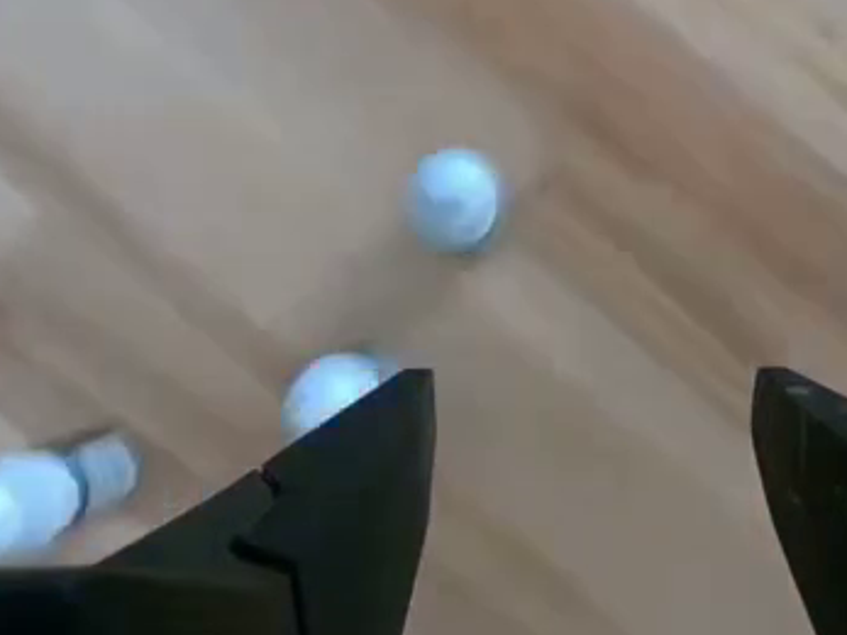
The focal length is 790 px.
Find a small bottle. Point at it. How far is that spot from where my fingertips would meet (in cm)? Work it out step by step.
Where the fingertips would meet: pixel (597, 399), depth ≈ 10.9 cm
Small bottle: pixel (40, 489), depth ≈ 14.6 cm
Forward = object depth - fingertip depth = 14.6 - 10.9 = 3.7 cm
Right of the fingertips ≈ -10.0 cm
Down from the fingertips ≈ 2.4 cm
Straight-line distance = √(forward² + right² + down²) = √(3.7² + (-10.0)² + 2.4²) = 10.9 cm
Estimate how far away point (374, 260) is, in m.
0.182
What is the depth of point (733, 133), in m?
0.183
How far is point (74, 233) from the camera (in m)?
0.183
